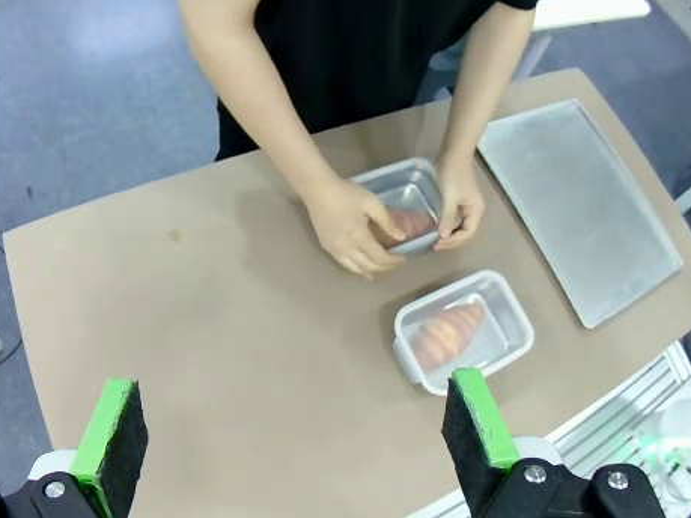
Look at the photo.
what depth is the spot at [190, 344] at
In centimeters, please.
The depth is 71.9 cm.
Who's farther from the camera here, the spot at [68, 368] or the spot at [384, 304]?
The spot at [384, 304] is further away.
I need the actual distance from the spot at [491, 309] to the spot at [68, 368], not the on-screen one. In centimeters, please.
approx 62.0 cm
how far away is the spot at [399, 338] from the camera in this shot
In centimeters, please.
It's about 71.9 cm away.
which one is more distant the spot at [687, 71] or the spot at [491, 309]
That's the spot at [687, 71].
Please report the distance between the lens and the spot at [331, 109]. In centimeters, please.
It's about 89.8 cm away.
